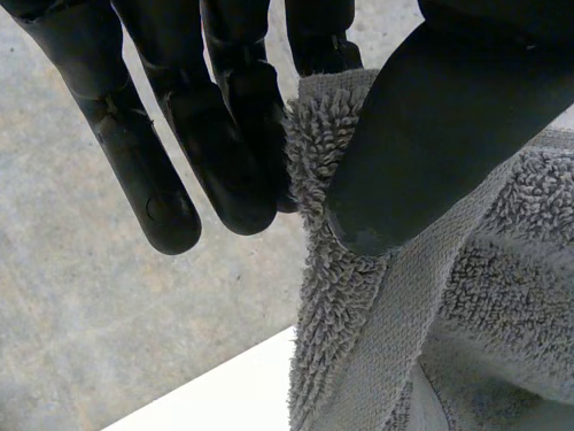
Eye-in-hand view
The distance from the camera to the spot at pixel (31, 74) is fifty-eight centimetres.
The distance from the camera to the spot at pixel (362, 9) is sixty-eight centimetres.
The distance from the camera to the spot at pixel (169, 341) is sixty-two centimetres.
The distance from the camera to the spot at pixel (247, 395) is fifty-one centimetres.
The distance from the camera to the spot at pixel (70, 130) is fifty-nine centimetres.
